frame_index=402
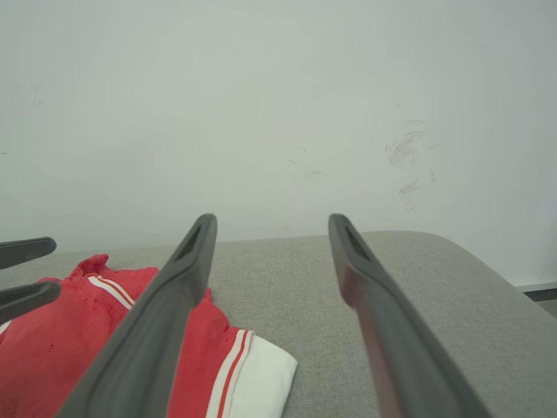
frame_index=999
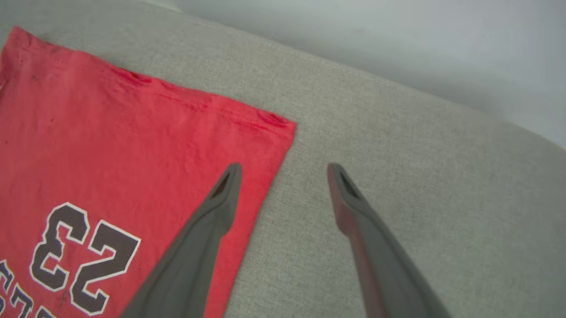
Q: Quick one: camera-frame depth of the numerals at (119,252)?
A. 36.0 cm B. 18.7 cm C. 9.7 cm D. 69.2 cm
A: B.
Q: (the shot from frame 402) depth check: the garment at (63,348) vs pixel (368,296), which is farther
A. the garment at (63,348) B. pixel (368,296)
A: A.
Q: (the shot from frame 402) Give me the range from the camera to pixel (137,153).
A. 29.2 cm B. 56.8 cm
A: B.
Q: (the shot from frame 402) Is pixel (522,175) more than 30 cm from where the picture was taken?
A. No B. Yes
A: B.
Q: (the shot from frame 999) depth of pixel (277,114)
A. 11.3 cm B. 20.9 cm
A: B.
